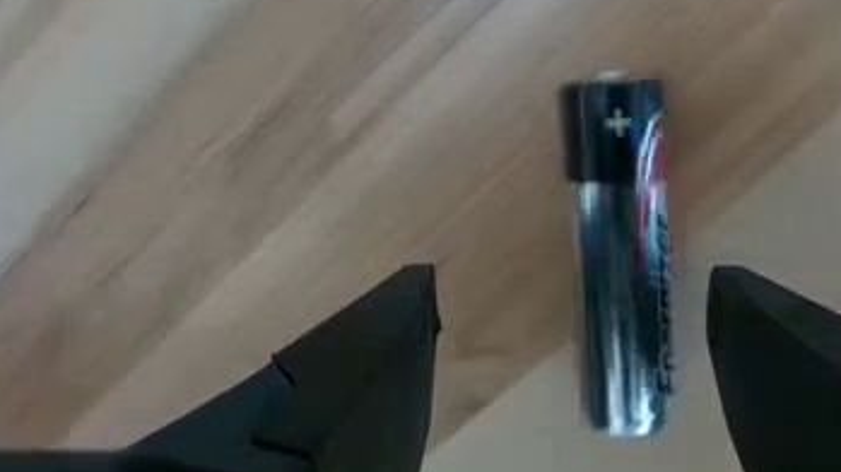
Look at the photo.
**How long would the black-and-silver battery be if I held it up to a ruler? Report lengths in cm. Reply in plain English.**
5.2 cm end to end.

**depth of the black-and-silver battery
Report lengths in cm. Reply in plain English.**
About 10.5 cm from the camera.

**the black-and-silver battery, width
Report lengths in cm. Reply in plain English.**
1.2 cm

